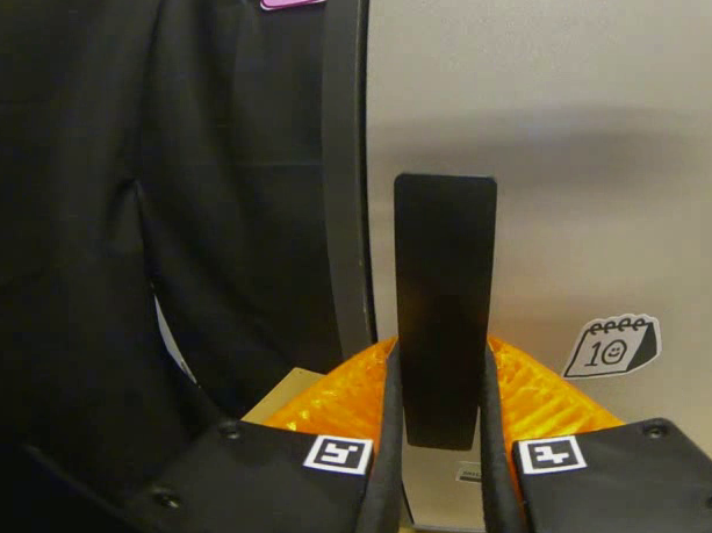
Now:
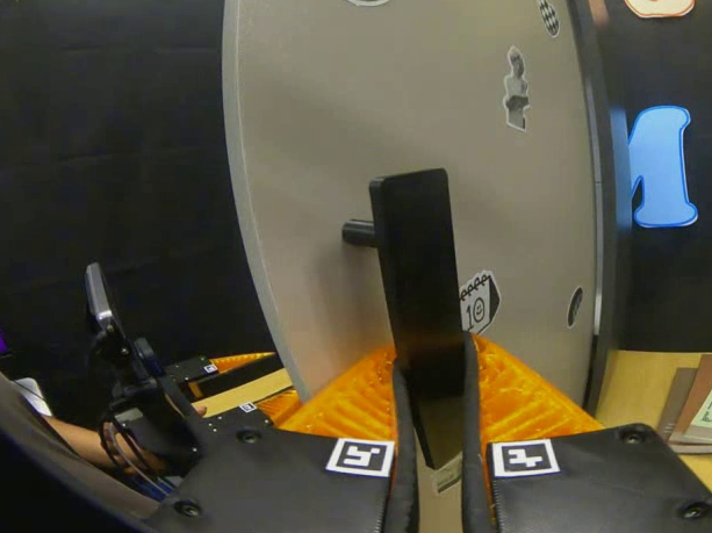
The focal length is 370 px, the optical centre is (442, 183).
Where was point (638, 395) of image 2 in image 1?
hidden
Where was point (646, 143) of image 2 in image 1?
hidden
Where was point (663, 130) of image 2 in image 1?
hidden
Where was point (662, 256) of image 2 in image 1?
hidden
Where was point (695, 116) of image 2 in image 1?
hidden
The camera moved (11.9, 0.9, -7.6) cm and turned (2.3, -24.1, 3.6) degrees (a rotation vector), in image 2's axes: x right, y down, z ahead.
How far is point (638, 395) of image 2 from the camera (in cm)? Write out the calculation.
In image 1: hidden, so can't triangulate
Estimated depth ≈ 50.8 cm
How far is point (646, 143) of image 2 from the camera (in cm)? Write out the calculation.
In image 1: hidden, so can't triangulate
Estimated depth ≈ 69.9 cm
